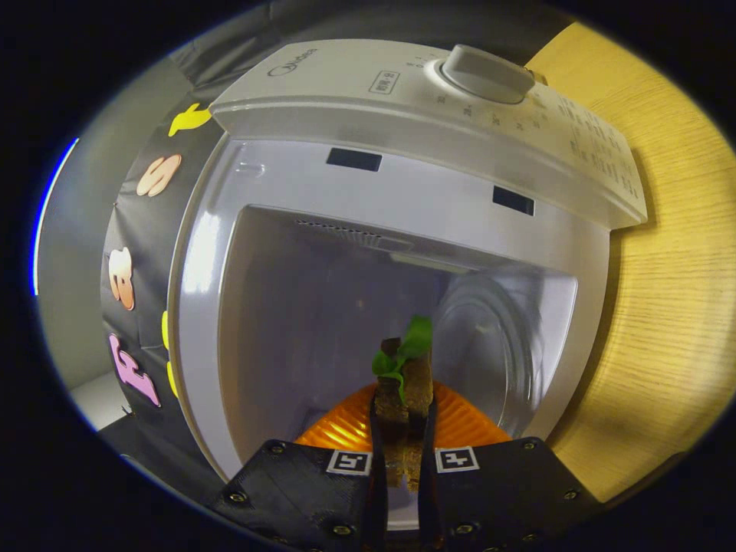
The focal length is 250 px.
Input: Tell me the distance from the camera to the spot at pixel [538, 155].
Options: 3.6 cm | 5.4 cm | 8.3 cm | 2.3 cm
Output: 8.3 cm
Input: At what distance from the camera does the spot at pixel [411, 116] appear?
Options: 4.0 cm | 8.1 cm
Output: 8.1 cm
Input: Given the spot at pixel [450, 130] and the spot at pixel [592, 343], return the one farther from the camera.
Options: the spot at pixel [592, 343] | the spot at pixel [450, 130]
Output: the spot at pixel [592, 343]
